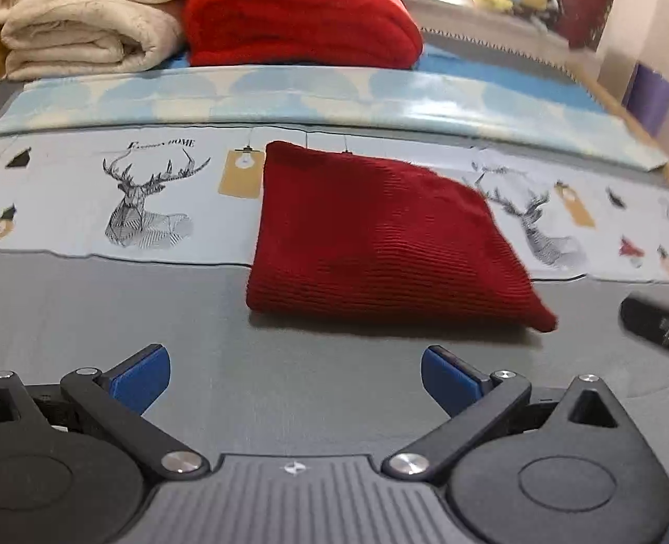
How far off is the point at [197, 128] from the point at [314, 164] in centimetres? Just the number.
28.8

Using depth, how far is the point at [585, 337] from the point at [250, 134] in centimetres? Just the number.
61.1

How much is the distance from the point at [490, 333] to the point at [611, 332] in centimetres? Just the number.
22.2

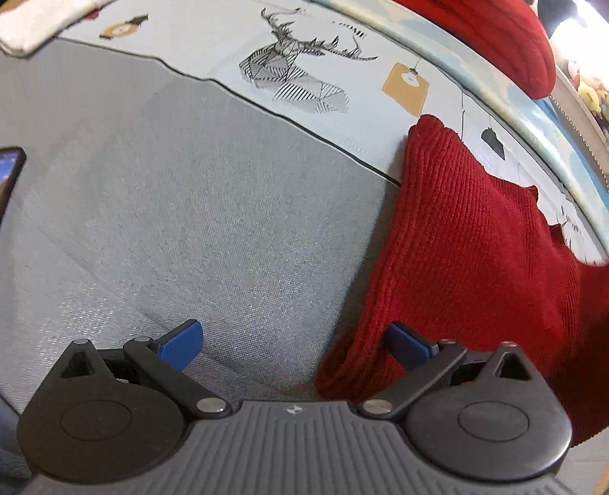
How far off is the point at [282, 113] from the point at [228, 170] in centimetres? Just the number.
8.3

Using depth, how far is the point at [400, 153] from the point at [88, 415] in centimetres? Just the number.
30.1

How much is the distance from the point at [414, 38] to the point at [421, 390] in centimetres? Just the number.
57.0

